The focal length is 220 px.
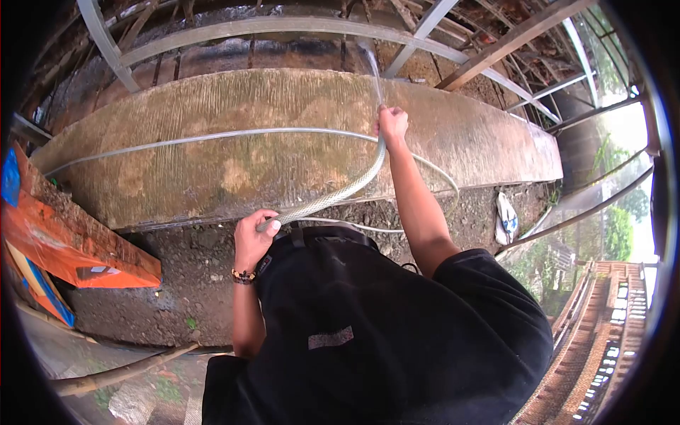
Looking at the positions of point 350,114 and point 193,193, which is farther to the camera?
point 350,114

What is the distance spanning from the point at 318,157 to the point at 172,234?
1049 mm

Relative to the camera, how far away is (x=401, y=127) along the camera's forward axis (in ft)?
1.47

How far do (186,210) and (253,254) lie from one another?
58.0 centimetres

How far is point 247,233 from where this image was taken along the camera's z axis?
39.1cm

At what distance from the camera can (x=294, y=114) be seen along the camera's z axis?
35.30 inches

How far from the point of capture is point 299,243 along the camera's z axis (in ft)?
1.39

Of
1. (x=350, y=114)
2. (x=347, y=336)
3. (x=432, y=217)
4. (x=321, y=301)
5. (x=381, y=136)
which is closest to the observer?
(x=347, y=336)

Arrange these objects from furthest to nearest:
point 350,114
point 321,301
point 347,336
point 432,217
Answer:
point 350,114
point 432,217
point 321,301
point 347,336

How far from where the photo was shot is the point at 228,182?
2.635ft

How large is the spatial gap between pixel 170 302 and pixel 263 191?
1103 millimetres

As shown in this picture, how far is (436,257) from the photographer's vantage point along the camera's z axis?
0.31 meters

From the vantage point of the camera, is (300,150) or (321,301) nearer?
(321,301)

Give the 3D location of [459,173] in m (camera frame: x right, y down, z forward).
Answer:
(0.742, -0.195, 1.130)

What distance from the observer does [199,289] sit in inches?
44.60

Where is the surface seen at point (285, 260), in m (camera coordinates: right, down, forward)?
(-0.093, 0.106, 0.404)

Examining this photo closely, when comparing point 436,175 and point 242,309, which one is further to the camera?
point 436,175

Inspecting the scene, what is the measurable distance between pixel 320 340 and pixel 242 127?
875 millimetres

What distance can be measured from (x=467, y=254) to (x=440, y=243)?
0.215ft

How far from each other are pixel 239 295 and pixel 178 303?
119.4cm

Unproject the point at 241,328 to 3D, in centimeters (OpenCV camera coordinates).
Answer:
(-18.2, 24.0, 35.1)

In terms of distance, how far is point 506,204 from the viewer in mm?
1811

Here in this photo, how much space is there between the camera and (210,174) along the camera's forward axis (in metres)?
0.78
